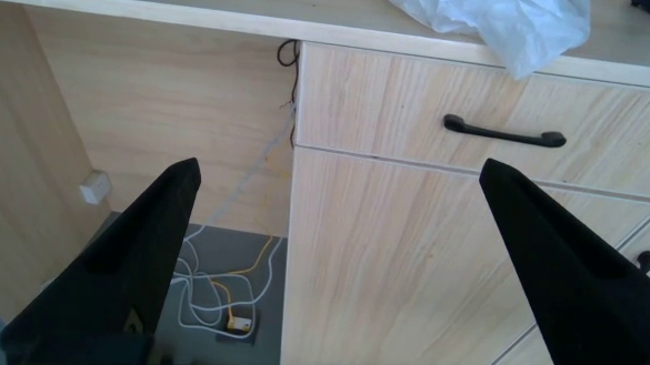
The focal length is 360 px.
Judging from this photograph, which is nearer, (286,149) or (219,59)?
(219,59)

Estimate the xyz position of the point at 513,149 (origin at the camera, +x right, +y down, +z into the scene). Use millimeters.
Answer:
(206, -36, 406)

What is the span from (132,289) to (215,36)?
0.877 metres

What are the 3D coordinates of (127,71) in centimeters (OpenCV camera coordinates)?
(-51.0, -28.6, 92.7)

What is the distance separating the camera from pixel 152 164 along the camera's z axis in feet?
3.755

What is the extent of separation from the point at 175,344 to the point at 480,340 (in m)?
0.813

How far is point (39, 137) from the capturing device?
3.094ft

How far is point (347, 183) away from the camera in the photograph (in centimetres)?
46.0

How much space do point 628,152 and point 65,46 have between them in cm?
113.5

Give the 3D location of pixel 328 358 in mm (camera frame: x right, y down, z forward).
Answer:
(6, 405, 840)

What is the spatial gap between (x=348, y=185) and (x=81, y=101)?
92.5cm

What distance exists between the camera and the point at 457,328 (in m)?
0.683

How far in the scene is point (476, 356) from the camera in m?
0.753

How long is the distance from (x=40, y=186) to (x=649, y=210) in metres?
1.278

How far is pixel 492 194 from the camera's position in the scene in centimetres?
12.8

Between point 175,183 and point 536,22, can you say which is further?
point 536,22

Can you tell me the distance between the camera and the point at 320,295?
2.140ft

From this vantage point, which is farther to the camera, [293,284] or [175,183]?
[293,284]

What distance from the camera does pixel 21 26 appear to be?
849mm

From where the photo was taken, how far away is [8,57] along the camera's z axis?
82.8 cm

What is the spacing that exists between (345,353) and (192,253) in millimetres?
657

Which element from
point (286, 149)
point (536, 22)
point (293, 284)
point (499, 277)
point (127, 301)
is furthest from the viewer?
point (286, 149)

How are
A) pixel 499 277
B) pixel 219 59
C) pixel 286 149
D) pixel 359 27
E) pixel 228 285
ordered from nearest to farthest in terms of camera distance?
pixel 359 27 < pixel 499 277 < pixel 219 59 < pixel 286 149 < pixel 228 285
